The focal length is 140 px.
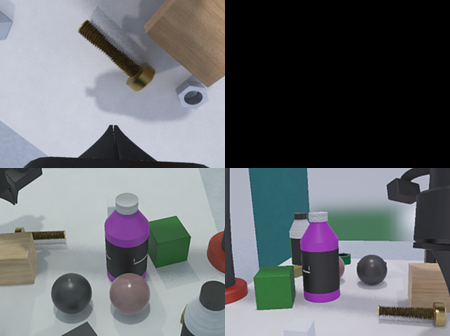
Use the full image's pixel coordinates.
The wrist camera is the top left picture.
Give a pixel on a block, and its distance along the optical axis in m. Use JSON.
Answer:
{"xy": [217, 16], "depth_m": 0.082}

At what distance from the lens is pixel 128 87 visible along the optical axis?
0.175 m

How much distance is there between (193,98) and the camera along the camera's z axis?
0.165 m

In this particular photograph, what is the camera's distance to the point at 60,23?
154mm

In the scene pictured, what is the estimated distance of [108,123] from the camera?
206 mm

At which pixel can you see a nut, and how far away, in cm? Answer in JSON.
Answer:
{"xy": [194, 100], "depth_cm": 16.1}

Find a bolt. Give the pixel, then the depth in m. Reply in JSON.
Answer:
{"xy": [119, 58], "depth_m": 0.139}

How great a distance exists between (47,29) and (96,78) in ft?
0.259

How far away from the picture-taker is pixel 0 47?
0.180 meters

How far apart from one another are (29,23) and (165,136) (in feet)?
0.724

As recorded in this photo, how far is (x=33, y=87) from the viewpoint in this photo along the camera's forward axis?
0.200 m

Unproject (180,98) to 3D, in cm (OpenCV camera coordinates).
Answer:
(7.1, 1.5, 15.5)

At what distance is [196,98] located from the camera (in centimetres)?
16.1

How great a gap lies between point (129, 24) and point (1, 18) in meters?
0.140

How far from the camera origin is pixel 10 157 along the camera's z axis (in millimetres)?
1831

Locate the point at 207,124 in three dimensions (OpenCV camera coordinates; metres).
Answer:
(0.113, 0.048, 0.180)
